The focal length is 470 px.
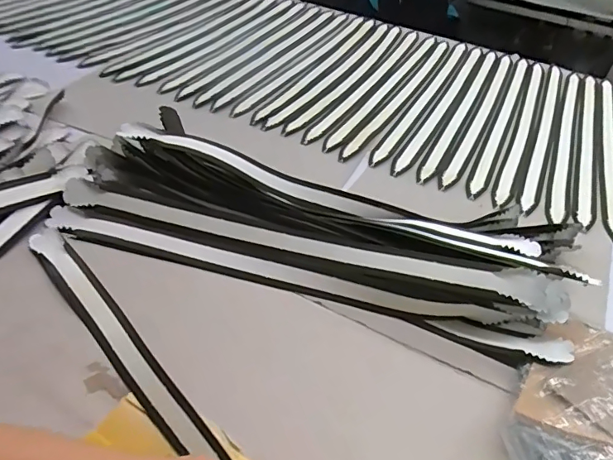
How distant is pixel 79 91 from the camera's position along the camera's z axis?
893 mm

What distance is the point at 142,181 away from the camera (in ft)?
2.012

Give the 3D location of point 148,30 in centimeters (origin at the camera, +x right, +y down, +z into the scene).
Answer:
(-33.7, -42.8, 103.6)

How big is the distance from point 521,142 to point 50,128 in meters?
0.781

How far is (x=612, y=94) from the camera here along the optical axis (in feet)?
3.288

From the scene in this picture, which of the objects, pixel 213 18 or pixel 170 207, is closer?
pixel 170 207

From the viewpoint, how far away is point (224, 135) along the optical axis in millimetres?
765

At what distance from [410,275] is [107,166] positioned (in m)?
0.412

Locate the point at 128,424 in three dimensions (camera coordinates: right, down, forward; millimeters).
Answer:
(-152, 167, 407)

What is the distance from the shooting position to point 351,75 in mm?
1004

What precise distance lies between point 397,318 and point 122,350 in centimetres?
28.3

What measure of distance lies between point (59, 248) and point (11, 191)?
100 millimetres

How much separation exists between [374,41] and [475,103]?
34.4 cm

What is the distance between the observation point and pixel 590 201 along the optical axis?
2.319 ft

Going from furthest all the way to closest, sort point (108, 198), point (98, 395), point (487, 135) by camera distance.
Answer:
point (487, 135) → point (108, 198) → point (98, 395)

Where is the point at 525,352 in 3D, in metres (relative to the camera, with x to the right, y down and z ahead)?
(0.226, 0.126, 0.468)

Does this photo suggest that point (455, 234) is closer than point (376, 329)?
No

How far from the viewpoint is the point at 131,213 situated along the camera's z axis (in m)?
0.584

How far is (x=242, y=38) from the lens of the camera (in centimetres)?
111.7

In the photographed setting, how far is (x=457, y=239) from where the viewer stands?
0.544 metres

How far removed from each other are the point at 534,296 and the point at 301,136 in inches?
18.29

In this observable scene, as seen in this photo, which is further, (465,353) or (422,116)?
(422,116)

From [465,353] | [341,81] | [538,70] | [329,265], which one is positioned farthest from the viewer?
[538,70]
